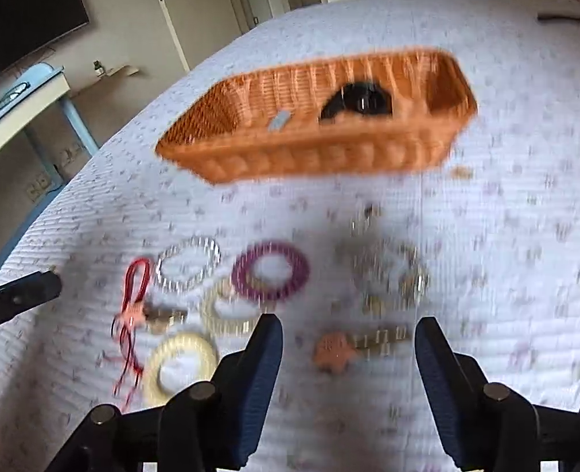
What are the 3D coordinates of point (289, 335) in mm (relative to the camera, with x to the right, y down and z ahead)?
(-1, 60, 210)

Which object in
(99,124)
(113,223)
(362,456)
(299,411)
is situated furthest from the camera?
(99,124)

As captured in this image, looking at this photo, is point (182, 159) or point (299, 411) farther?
point (182, 159)

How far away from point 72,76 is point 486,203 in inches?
78.84

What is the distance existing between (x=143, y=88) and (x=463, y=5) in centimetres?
184.8

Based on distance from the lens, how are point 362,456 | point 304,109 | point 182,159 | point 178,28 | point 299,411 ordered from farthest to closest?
1. point 178,28
2. point 304,109
3. point 182,159
4. point 299,411
5. point 362,456

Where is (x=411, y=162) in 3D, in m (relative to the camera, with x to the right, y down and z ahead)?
(0.098, -0.061, 0.273)

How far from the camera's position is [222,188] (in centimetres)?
35.4

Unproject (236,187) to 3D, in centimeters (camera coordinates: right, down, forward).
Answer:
(-5.4, -4.8, 34.6)

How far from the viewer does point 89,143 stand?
1.181 metres

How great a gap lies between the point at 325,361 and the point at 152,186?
1.042 feet

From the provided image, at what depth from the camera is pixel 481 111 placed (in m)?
0.329

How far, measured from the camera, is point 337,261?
0.240 m

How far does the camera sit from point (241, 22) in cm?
272.4

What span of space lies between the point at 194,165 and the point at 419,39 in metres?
0.519

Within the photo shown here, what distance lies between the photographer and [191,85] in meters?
0.731

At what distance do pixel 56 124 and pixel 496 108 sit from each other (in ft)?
6.013

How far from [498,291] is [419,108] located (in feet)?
0.789

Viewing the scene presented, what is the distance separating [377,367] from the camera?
177 millimetres

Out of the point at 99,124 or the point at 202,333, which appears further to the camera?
the point at 99,124

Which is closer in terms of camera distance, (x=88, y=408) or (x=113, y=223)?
(x=88, y=408)

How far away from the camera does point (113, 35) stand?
5.426ft

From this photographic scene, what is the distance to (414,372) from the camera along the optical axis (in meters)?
0.167
